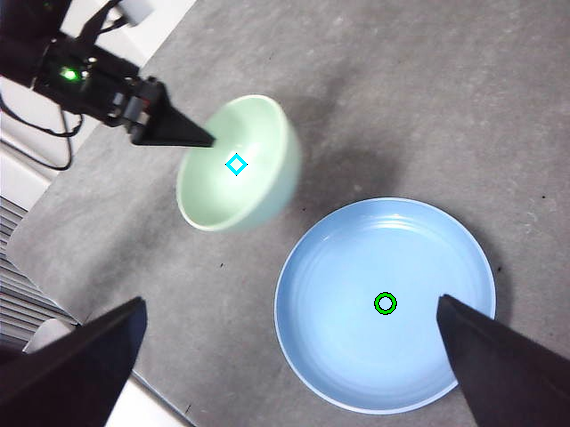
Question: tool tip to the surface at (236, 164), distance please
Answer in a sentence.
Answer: The fingertips are 33 cm from the surface at (236, 164).

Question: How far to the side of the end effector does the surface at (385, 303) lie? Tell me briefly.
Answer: 9 cm to the right, more or less.

